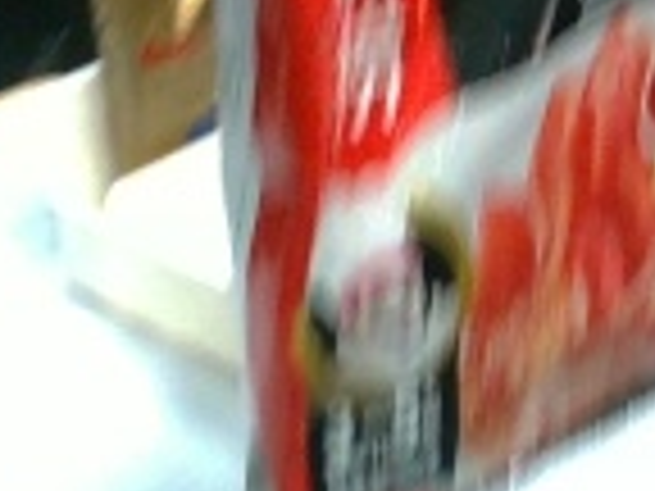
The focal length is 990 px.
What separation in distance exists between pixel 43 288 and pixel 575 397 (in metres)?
0.283

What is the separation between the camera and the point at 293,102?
0.573 feet

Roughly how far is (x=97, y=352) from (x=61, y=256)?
7.6 cm

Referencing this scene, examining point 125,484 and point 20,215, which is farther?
point 20,215

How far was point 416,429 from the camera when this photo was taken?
0.204 metres

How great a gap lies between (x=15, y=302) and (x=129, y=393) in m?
0.078

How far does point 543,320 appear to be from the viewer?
0.704 ft

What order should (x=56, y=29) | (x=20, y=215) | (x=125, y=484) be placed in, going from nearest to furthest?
(x=125, y=484)
(x=20, y=215)
(x=56, y=29)

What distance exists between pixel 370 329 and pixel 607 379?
7.3 cm

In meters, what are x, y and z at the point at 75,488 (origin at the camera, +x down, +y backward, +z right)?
(0.086, -0.347, -0.090)

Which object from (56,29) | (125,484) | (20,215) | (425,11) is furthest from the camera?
(56,29)

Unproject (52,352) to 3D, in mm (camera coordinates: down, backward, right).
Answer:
(45, -408, -116)

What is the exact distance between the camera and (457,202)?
0.193 m

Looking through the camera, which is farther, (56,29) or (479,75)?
(56,29)

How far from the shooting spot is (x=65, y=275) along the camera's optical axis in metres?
0.455

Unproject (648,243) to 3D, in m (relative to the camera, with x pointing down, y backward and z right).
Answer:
(-0.001, -0.228, 0.071)

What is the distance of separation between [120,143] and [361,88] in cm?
27.0

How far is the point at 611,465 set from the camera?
39.9 centimetres

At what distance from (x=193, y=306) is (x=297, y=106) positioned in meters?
0.234

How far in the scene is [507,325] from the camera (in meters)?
0.209

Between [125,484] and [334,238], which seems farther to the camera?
[125,484]

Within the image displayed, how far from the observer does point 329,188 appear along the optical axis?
17.9 cm

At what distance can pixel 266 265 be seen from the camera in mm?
185
